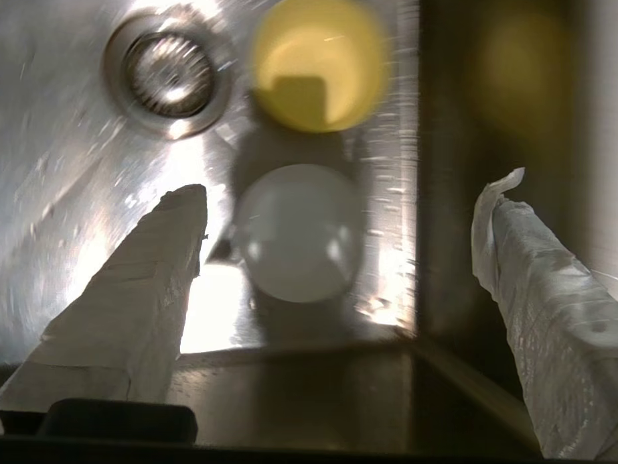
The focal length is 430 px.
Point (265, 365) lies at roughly 40 cm from the camera.
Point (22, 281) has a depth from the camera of 37 cm.
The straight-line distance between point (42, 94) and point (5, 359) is 23 cm.
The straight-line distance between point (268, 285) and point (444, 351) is 18 cm.
